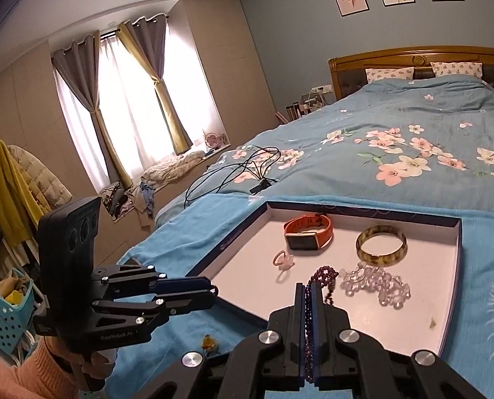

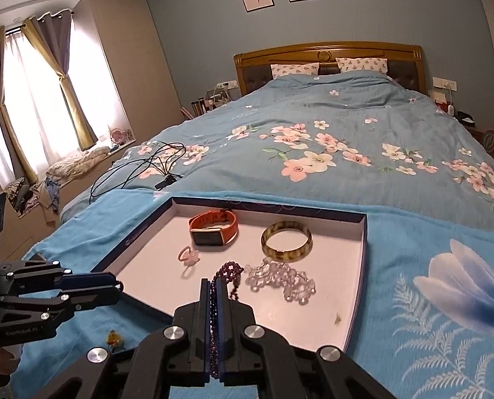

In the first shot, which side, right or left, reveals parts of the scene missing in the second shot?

Left

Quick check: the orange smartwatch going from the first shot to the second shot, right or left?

Left

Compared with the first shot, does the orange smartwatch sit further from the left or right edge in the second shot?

Right

